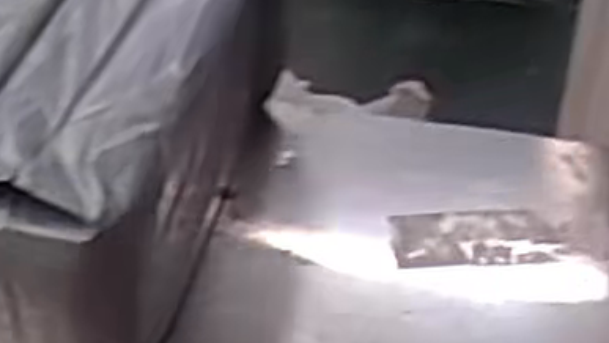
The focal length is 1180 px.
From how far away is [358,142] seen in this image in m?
0.797

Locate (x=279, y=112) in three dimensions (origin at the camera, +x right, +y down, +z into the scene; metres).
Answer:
(-0.018, -0.041, 0.820)

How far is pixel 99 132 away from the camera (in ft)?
1.899

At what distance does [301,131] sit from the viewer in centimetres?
79.7

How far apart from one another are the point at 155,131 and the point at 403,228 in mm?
211

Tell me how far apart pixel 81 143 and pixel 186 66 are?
0.083 metres

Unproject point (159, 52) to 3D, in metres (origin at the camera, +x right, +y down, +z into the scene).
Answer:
(-0.078, -0.064, 0.631)

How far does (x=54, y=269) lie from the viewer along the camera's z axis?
57.4 cm

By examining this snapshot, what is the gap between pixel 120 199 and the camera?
54.2 centimetres

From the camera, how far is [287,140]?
2.642ft

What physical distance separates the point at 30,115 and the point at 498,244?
0.299 meters

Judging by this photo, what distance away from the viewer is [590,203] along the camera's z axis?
0.793 metres

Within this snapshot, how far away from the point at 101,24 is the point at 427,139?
246 millimetres

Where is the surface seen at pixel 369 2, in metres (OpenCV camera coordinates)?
(0.132, -0.348, 2.418)

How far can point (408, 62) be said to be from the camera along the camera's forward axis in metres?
2.285

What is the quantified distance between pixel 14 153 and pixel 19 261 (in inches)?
2.18

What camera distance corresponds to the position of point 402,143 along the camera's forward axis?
799mm
